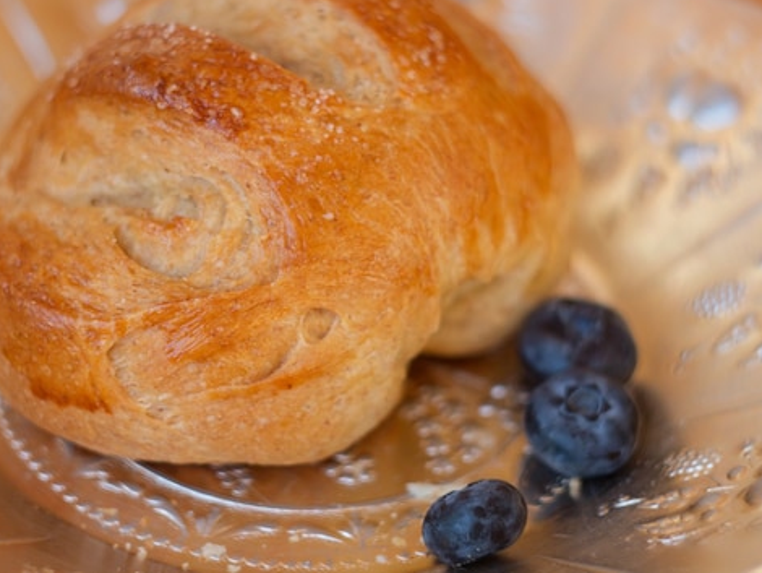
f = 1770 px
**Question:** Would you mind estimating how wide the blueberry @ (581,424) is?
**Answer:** Approx. 1.5 cm.

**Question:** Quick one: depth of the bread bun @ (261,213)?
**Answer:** Approx. 23.0 cm.

